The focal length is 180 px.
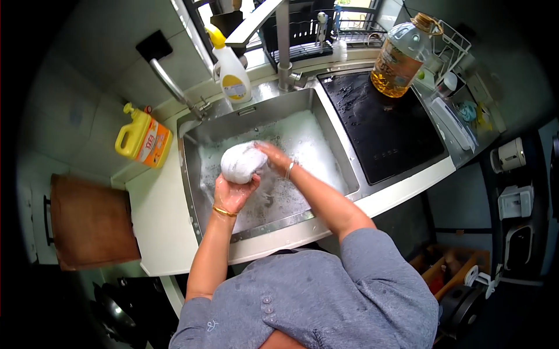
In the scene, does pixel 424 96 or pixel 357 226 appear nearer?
pixel 357 226

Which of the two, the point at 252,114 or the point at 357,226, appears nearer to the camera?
the point at 357,226

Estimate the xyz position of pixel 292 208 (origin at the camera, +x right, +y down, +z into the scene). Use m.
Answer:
(0.007, 0.122, 0.670)

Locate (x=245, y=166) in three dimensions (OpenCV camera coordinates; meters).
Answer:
(-0.096, -0.022, 0.379)

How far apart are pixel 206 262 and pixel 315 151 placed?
0.528 meters

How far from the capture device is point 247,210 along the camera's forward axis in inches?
25.98

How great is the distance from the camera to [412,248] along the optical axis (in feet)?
3.675

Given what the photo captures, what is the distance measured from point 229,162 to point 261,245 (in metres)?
0.253

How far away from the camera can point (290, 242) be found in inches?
19.21

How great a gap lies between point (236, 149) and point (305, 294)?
0.337m

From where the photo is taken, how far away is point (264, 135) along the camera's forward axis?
733 millimetres

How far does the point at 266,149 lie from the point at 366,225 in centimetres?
31.5

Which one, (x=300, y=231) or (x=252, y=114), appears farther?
(x=252, y=114)

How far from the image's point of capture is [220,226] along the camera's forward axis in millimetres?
361

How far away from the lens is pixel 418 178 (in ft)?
1.854

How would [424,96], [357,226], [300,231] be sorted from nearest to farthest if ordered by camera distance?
[357,226]
[300,231]
[424,96]

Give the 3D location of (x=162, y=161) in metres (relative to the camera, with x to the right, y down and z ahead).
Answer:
(-0.454, -0.054, 0.520)

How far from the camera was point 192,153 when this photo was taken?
0.614 metres

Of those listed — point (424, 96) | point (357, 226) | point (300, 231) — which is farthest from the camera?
point (424, 96)

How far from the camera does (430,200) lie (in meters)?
1.251

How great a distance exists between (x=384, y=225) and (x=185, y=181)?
1361 mm

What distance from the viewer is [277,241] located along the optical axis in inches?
19.25

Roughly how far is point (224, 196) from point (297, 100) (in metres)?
0.469
